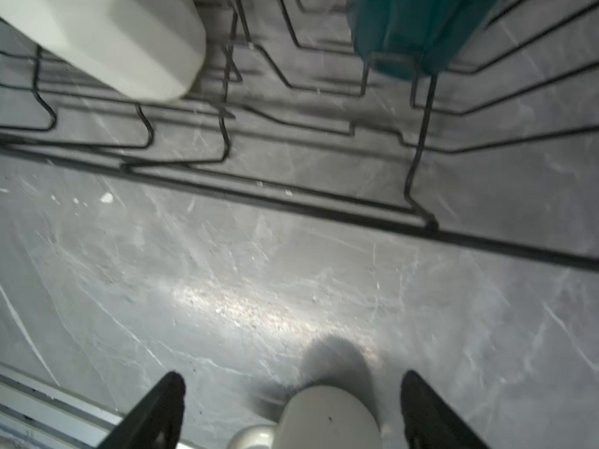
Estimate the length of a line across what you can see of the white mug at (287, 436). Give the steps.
Actual span ≈ 10.8 cm
Edge pixels: (234, 436), (380, 436)
Span in the image = 380 − 234 = 146 px
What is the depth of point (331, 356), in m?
0.235
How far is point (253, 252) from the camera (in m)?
0.245
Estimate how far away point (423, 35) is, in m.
0.145
